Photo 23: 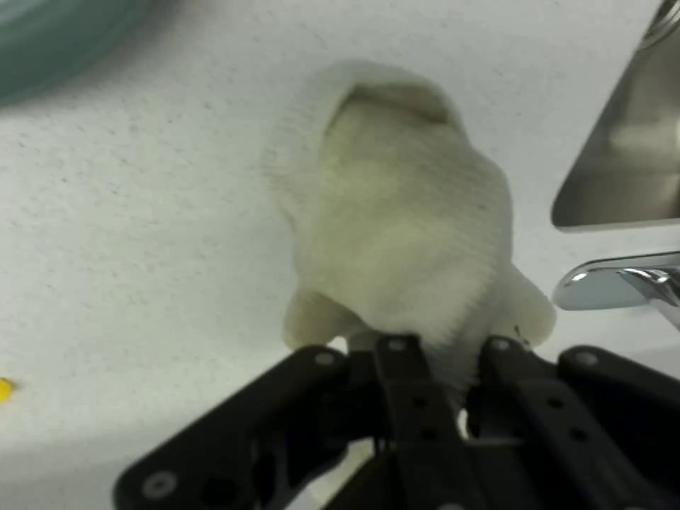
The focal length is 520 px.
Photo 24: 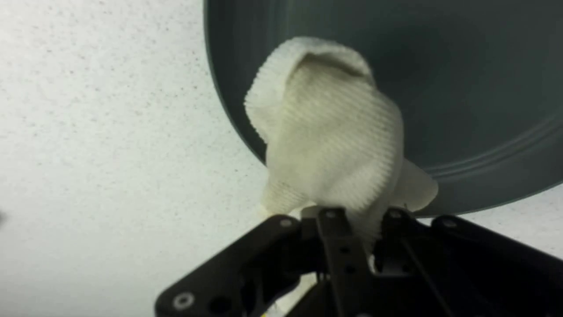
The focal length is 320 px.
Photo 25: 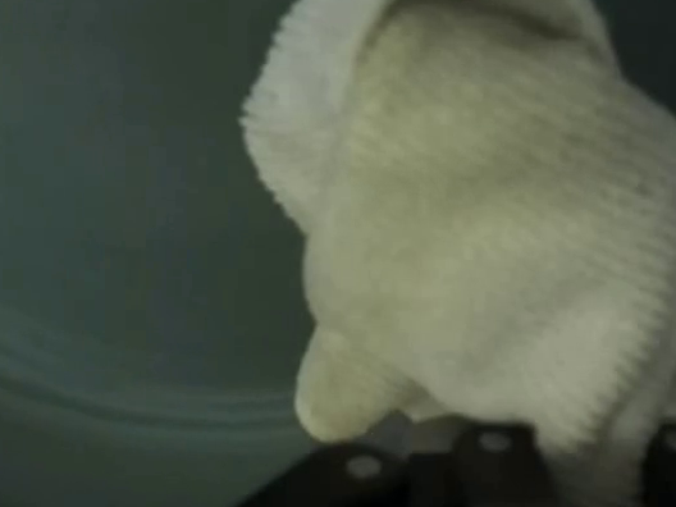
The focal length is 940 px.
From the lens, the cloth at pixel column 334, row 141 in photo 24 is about 131 mm away.
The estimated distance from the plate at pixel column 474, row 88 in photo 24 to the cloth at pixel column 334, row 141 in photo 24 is 133 mm.
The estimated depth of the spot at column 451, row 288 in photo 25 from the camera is 134 mm.
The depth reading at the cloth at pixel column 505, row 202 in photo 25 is 129 mm.
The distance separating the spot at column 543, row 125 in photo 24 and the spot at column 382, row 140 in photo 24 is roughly 142 mm.
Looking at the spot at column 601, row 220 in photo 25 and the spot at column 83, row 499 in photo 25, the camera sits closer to the spot at column 601, row 220 in photo 25.
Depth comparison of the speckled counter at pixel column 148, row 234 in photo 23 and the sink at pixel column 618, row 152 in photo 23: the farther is the sink.
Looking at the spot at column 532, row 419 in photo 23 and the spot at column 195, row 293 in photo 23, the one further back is the spot at column 195, row 293 in photo 23.
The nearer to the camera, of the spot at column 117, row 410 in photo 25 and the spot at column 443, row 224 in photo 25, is the spot at column 443, row 224 in photo 25.
